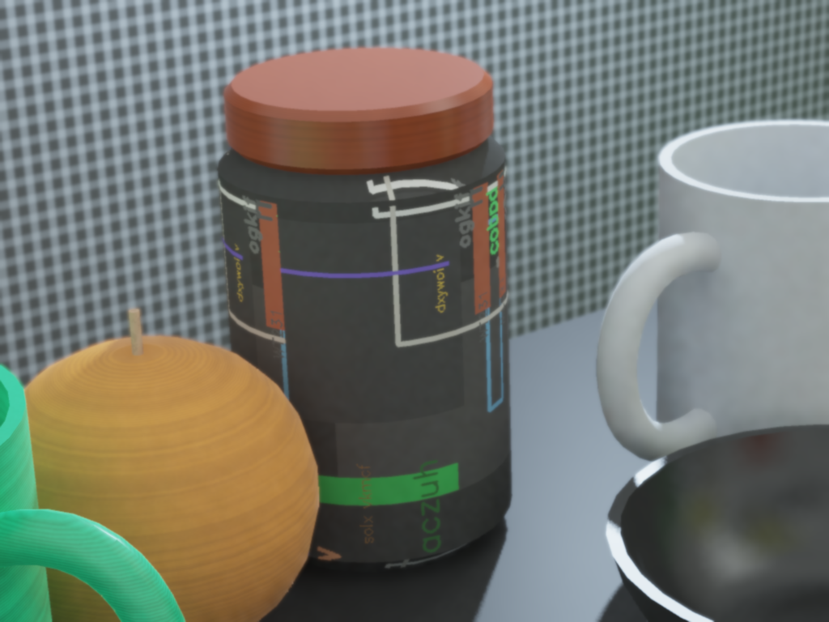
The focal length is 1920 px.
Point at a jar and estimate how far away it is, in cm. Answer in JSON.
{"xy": [376, 290], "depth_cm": 43.9}
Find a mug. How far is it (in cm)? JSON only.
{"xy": [727, 291], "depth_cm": 47.6}
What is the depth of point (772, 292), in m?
0.470
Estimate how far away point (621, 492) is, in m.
0.437
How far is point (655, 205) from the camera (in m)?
1.065
